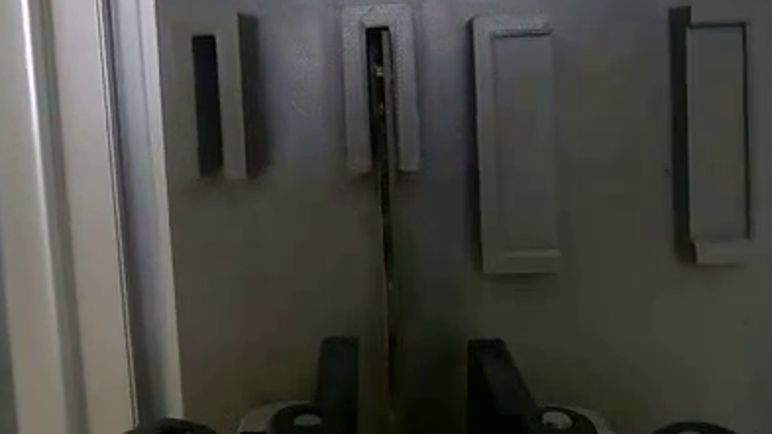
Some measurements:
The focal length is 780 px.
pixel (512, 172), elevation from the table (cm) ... 1.5
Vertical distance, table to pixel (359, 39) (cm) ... 2.9
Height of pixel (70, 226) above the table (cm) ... 0.0
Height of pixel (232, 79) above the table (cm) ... 3.0
